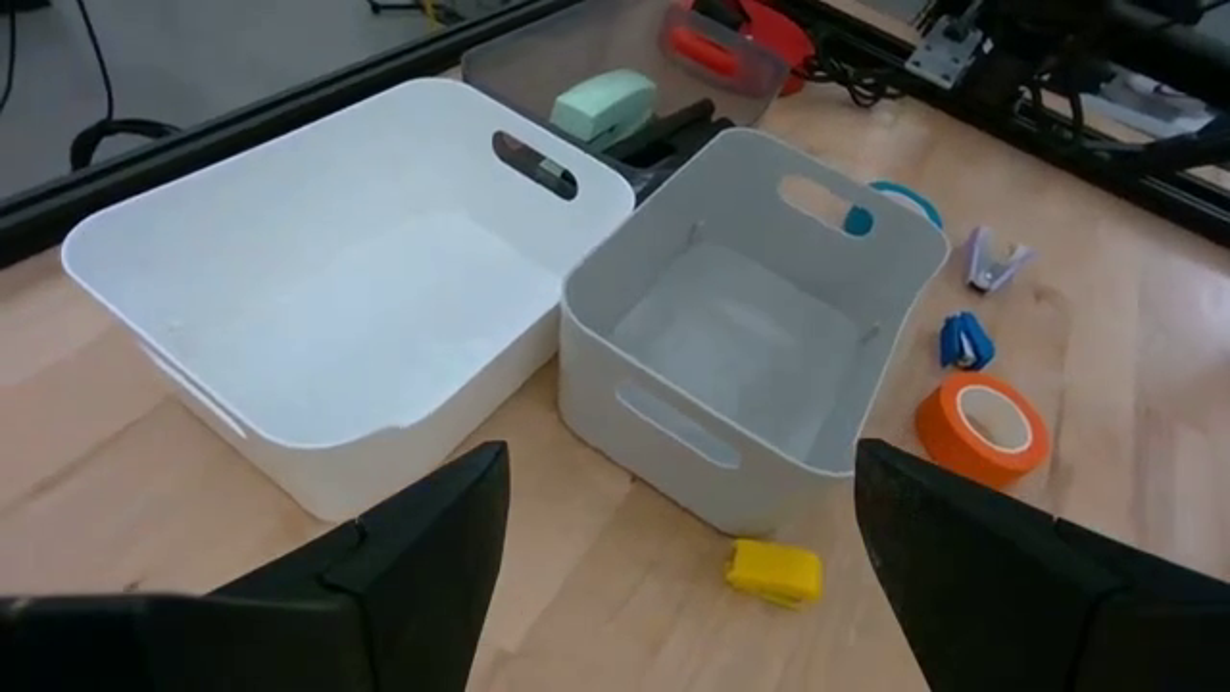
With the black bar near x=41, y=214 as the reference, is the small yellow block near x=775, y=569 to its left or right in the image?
Right

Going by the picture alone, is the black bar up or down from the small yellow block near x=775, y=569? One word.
Up

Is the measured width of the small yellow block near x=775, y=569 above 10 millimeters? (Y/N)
Y

